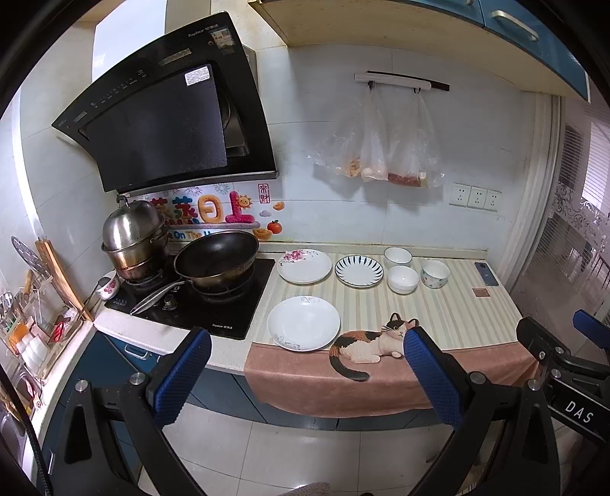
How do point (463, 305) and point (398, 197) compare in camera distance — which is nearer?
point (463, 305)

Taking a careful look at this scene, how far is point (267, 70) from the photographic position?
1.867 ft

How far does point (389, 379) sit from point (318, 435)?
0.755 metres

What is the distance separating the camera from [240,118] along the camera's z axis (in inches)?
21.74

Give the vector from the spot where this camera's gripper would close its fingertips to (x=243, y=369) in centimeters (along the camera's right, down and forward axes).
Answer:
(-16.2, 25.2, 41.1)

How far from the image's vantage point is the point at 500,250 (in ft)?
2.583

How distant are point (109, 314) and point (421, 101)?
53.82 inches

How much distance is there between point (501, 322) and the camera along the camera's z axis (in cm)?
57.4

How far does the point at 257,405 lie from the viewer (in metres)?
0.728

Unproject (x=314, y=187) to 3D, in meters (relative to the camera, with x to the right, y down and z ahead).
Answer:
(0.028, -0.256, 0.812)

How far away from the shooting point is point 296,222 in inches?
35.56

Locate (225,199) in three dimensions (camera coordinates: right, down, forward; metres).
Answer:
(-0.323, -0.236, 0.874)

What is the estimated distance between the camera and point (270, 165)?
0.697 meters

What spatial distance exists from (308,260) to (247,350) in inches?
17.50

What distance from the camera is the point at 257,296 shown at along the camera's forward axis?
2.499 feet

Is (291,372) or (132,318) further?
(132,318)

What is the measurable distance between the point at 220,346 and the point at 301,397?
26.7 cm

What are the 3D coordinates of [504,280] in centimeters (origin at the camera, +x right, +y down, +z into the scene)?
(88.2, 9.5, 75.6)

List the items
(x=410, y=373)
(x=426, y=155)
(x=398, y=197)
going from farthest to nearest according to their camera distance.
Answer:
1. (x=398, y=197)
2. (x=426, y=155)
3. (x=410, y=373)

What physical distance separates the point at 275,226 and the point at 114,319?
76.9cm

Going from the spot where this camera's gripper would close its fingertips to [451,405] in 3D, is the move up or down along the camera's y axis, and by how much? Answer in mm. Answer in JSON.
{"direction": "down", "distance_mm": 21}

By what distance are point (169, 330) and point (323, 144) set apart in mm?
768

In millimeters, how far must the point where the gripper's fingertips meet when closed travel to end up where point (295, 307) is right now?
602

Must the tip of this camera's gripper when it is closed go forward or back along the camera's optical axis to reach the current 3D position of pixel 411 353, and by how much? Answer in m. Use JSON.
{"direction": "back", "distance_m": 0.024}

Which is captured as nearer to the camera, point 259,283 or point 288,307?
point 288,307

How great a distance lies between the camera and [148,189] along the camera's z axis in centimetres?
78.3

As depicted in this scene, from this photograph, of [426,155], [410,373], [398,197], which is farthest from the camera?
[398,197]
